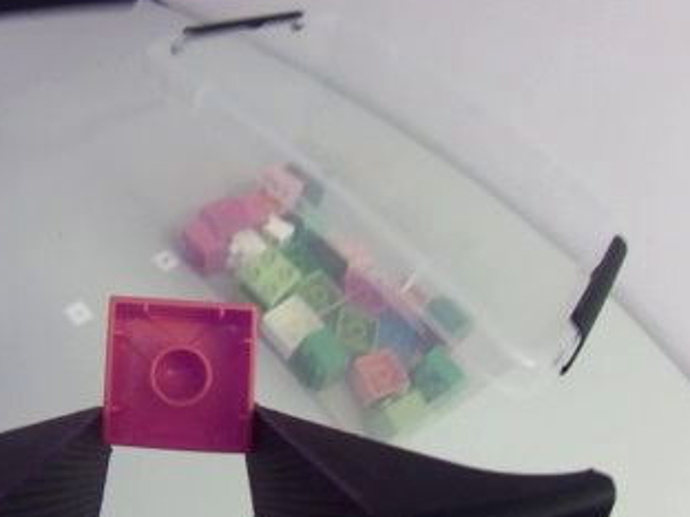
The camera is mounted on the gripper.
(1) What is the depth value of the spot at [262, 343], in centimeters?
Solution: 36.0 cm
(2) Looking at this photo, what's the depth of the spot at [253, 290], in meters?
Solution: 0.333 m
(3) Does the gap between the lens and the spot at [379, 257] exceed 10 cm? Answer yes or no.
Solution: yes
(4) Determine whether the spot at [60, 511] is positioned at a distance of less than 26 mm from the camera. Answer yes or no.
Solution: no
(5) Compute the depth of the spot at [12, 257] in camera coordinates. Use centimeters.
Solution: 33.6 cm
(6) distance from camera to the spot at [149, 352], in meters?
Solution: 0.099 m
